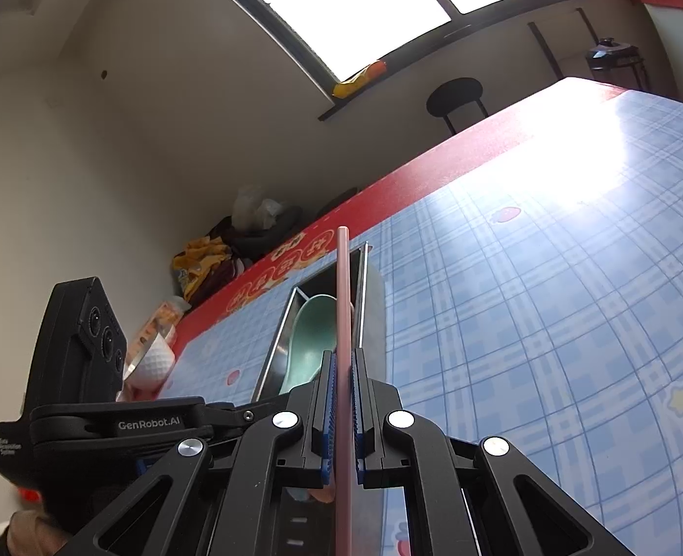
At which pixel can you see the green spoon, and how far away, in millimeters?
[310, 336], 219 millimeters

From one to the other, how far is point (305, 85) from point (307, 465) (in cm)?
133.2

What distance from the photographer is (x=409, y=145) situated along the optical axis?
45.46 inches

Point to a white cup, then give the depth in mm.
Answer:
[154,361], 534 mm

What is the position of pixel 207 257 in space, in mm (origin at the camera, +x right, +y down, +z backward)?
(-514, -82, -1084)

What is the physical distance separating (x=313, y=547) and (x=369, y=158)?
128.5 cm

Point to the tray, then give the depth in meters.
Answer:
[279, 336], 0.253 meters

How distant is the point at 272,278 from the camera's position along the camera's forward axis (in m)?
0.542

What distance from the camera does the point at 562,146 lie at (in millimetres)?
244

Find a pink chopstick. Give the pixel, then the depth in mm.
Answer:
(342, 297), 153 mm

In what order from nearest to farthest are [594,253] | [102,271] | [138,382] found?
[594,253], [138,382], [102,271]

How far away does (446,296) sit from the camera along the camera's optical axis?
21.7 cm

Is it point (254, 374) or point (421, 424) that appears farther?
point (254, 374)

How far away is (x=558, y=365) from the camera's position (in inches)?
4.67

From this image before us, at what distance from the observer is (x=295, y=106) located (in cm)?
113.2

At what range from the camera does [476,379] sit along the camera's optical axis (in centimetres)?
14.9

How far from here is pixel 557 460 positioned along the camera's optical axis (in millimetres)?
86

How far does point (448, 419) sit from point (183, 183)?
5.342 feet

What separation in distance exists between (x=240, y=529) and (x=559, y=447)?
0.126m

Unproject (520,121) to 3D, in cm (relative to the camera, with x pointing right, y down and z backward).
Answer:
(27.2, -24.2, -35.9)

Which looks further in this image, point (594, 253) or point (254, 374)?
point (254, 374)
